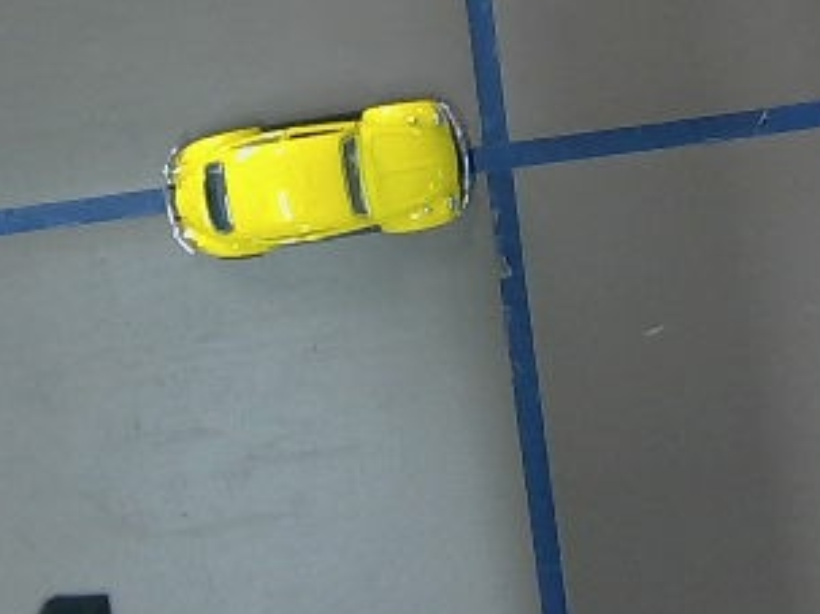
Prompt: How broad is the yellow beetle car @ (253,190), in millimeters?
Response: 43 mm

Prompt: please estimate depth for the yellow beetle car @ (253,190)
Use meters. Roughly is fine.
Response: 0.44 m

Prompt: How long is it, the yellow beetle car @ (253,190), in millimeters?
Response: 112 mm

